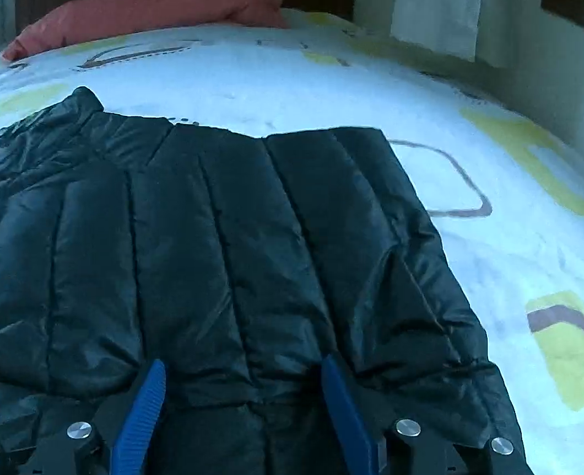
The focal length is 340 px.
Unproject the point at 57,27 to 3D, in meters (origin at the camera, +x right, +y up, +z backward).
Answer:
(-0.660, 0.671, -0.700)

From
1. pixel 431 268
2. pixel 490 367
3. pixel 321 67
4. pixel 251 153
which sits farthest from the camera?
pixel 321 67

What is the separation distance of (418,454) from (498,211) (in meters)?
0.23

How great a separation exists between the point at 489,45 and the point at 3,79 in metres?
1.02

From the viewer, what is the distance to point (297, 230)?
0.480 ft

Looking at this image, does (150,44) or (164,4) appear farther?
(164,4)

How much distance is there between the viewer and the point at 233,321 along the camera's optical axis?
116mm

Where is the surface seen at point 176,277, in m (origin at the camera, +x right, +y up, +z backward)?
(-0.045, -0.015, -0.127)

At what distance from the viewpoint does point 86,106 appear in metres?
0.23

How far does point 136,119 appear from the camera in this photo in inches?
8.76

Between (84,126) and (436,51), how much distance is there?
1.846ft

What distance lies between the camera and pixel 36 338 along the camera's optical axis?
95 mm

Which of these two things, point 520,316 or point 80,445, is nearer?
point 80,445

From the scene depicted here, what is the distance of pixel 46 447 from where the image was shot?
0.159ft

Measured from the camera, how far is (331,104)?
343 millimetres

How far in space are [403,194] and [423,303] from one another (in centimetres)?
6.2

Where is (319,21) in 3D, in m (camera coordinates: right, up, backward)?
(0.127, 0.787, -1.060)

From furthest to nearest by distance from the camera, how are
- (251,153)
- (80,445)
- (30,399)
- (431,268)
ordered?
(251,153), (431,268), (30,399), (80,445)

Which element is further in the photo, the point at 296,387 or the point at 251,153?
the point at 251,153

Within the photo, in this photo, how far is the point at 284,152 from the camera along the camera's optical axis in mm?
182

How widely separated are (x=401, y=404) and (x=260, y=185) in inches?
4.53

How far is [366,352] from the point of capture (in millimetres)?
113

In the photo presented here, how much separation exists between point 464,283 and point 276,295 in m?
0.11
